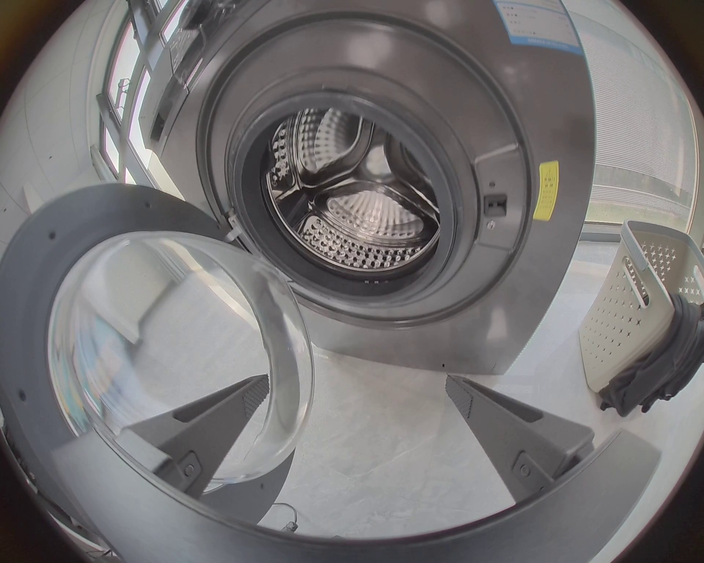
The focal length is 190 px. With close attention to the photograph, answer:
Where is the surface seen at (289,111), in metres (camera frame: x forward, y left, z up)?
(0.136, 0.058, 0.159)

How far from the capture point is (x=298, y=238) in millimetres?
382

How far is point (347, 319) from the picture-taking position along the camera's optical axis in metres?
0.398

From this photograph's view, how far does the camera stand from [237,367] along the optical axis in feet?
2.502

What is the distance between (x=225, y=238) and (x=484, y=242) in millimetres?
387

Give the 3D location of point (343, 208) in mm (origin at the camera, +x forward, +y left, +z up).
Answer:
(541, 24, 216)

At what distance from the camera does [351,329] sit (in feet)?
1.396

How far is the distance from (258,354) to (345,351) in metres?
0.464

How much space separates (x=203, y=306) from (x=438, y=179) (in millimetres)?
1896

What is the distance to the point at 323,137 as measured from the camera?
0.415m

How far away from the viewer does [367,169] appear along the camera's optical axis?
0.428 m

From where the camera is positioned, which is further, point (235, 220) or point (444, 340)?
point (444, 340)

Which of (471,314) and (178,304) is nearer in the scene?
(471,314)

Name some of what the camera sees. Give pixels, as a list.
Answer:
- basket (638, 309)

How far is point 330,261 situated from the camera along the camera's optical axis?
39.7 centimetres

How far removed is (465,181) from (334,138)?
40.6 centimetres

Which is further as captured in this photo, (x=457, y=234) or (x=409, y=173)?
(x=409, y=173)

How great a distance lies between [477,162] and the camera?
0.403 ft
